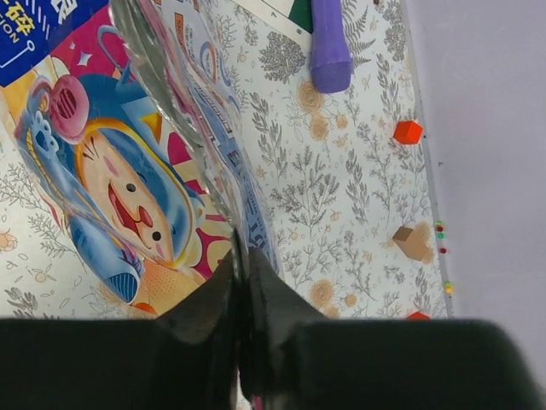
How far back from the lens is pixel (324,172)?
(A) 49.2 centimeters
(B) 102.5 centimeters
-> (A)
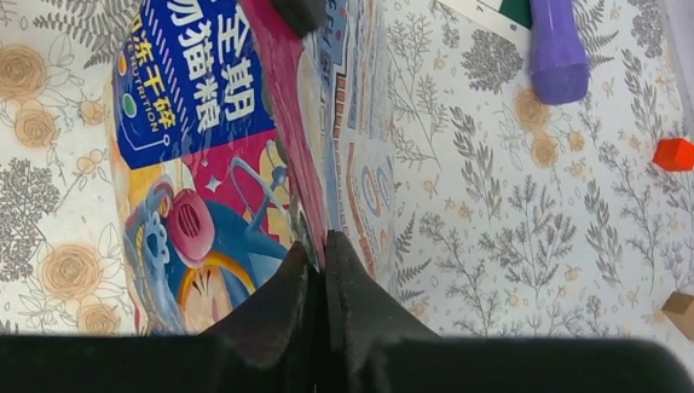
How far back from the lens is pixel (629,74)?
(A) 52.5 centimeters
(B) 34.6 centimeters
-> (A)
